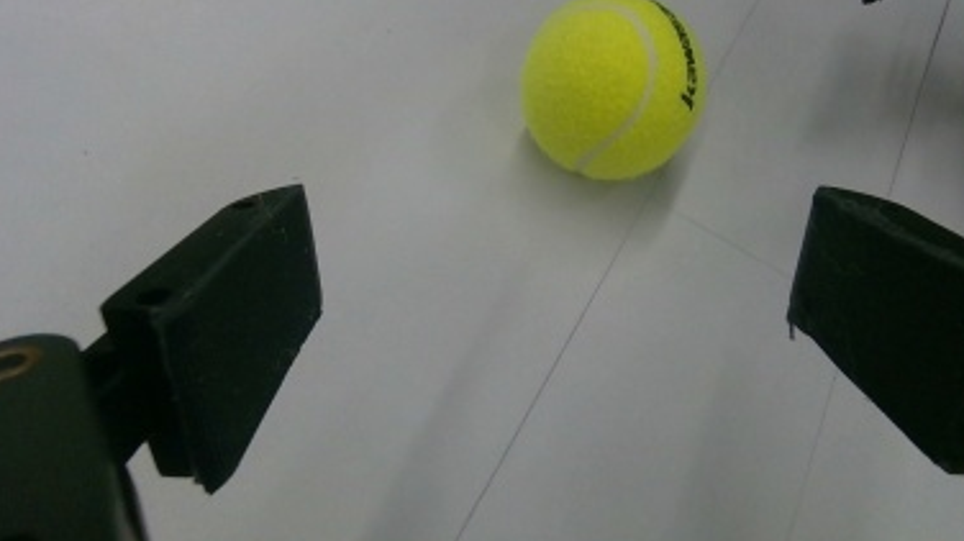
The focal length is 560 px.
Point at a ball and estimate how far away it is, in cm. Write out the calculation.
Pixel: (614, 80)
Edge pixels: (521, 85), (703, 85)
Apparent size = 703 − 521 = 182 px
True size ≈ 6.3 cm
Depth = focal length × true size ÷ apparent size = 560 × 6.3 ÷ 182 = 19.4 cm
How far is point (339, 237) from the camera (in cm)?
20.1
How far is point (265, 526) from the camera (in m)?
0.16
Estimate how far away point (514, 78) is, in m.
0.25
